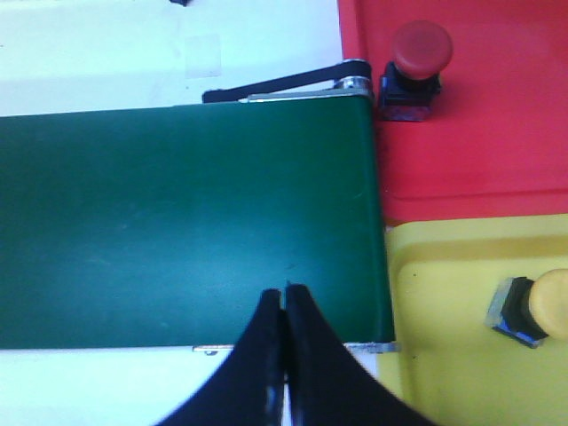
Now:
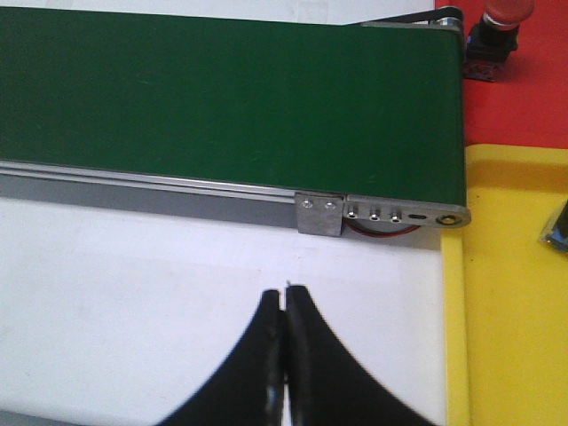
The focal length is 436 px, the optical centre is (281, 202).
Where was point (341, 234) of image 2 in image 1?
hidden
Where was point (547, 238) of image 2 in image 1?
[495, 328]
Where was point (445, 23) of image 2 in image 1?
[351, 83]
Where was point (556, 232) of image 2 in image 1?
[502, 322]
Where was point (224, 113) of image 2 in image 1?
[95, 250]
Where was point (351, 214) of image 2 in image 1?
hidden
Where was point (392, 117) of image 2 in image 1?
[298, 228]
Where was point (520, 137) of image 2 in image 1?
[454, 206]
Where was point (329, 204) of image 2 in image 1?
hidden
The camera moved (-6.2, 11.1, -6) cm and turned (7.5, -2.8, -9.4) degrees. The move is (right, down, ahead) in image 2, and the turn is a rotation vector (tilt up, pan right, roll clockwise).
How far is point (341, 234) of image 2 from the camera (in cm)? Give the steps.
Same point in image 1: hidden, so can't triangulate
Depth ≈ 35.0 cm
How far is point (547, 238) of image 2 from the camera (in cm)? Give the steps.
Same point in image 1: (495, 328)
Lens distortion: small
Corrected for the turn = (495, 328) rotated by (-7.5, 2.8, 9.4) degrees = (504, 435)
Shift in y = 435 - 238 = 197 px
Pixels from centre = 435 - 202 = 233 px
Depth = (focal length * move down - pixels from centre * move ahead) / shift = (436 * 11.1 - 233 * (-6)) / 197 = (4839.6 - (-1398)) / 197 = 6237.6 / 197 = 31.7 cm
